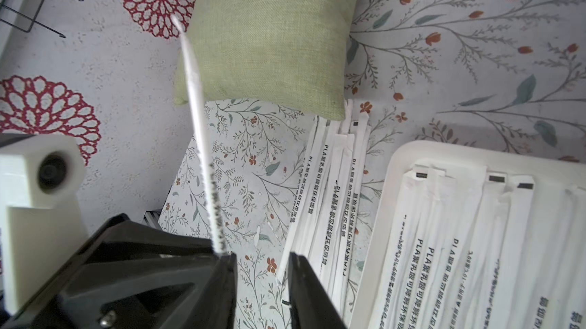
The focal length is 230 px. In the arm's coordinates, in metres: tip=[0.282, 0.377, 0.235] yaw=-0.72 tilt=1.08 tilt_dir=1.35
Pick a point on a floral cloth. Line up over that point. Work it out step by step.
Floral cloth: at (470, 56)
Spot straight below the gripper: (399, 259)
Offset right in the image ≈ 0.111 m
Offset up in the image ≈ 0.190 m
Image right, in the arm's axes = (cos(yaw), sin(yaw)) = (cos(-0.72), sin(-0.72)) = (0.752, -0.659)
Image up, in the arm's axes = (-sin(yaw), cos(yaw)) = (0.659, 0.752)
Move = offset right × image right + offset up × image up = 0.111 × (0.752, -0.659) + 0.190 × (0.659, 0.752) = (0.209, 0.070) m
Target = tip + move = (0.282, 0.377) + (0.209, 0.070) = (0.491, 0.447) m
Distance to move = √(0.209² + 0.070²) = 0.220 m
Lined up before the move (within 0.02 m)? 0.220 ≥ 0.02, so no
